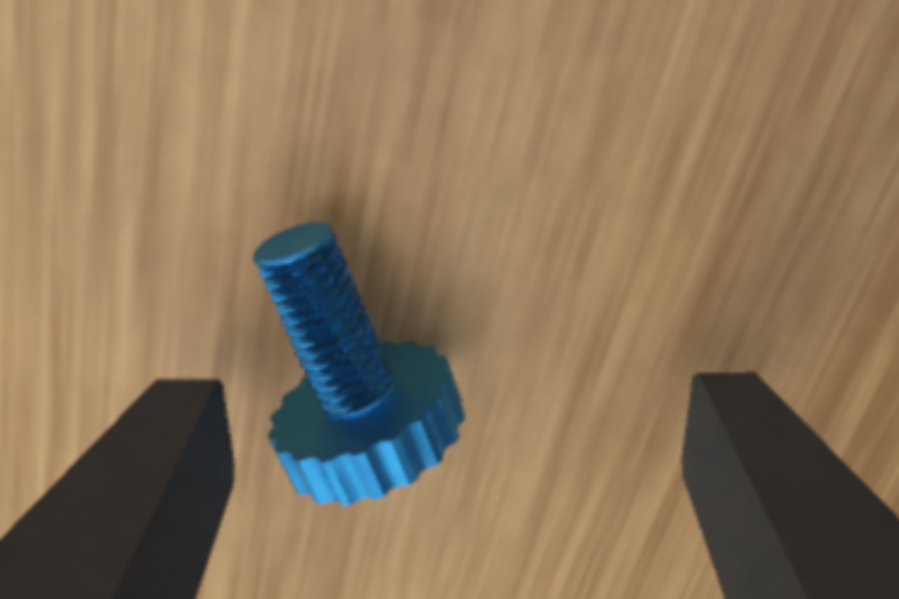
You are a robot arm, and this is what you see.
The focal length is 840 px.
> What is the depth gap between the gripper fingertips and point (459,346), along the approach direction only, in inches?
~0.5 in
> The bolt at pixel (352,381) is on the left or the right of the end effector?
Left
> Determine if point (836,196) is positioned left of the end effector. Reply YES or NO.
NO
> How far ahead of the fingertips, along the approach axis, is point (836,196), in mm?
~13 mm
